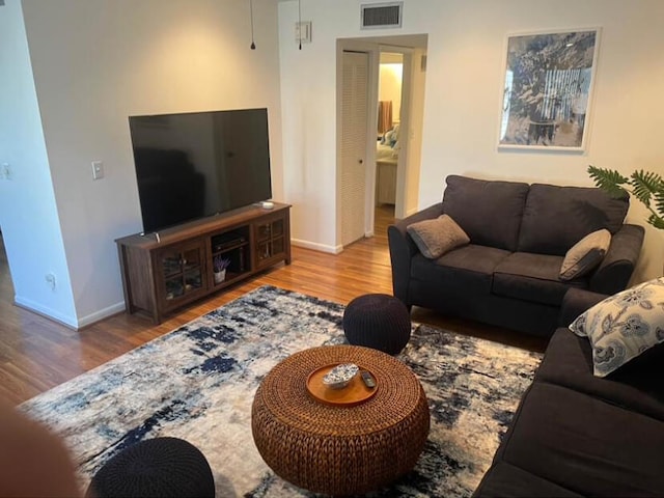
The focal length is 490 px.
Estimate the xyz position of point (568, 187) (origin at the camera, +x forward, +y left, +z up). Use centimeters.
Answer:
(361, -174, 45)

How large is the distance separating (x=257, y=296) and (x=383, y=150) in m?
4.00

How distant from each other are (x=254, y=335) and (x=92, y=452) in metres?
1.29

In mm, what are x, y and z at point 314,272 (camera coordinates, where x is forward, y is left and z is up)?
(4680, 164, -223)

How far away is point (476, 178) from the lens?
4.16 m

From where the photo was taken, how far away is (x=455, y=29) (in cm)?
399

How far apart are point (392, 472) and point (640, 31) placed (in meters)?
3.37

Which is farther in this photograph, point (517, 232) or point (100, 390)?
point (517, 232)

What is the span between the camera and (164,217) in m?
3.60

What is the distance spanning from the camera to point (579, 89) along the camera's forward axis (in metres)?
3.64

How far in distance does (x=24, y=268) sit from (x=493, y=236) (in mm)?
3591

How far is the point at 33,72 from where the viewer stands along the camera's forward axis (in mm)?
3004

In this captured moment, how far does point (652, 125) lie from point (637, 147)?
17 centimetres

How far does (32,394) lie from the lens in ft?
9.11

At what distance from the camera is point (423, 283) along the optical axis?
3537 mm

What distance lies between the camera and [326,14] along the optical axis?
14.9ft

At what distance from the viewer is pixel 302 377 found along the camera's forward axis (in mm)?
2207

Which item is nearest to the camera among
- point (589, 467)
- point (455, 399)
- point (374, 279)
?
point (589, 467)

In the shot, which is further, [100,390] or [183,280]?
[183,280]

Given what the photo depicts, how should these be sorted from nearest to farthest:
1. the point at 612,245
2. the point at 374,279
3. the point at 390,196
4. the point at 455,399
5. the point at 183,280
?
the point at 455,399
the point at 612,245
the point at 183,280
the point at 374,279
the point at 390,196

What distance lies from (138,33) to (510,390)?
3.46m

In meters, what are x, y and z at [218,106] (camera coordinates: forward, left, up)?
(4.34, 1.01, 1.26)

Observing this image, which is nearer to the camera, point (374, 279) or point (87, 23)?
point (87, 23)
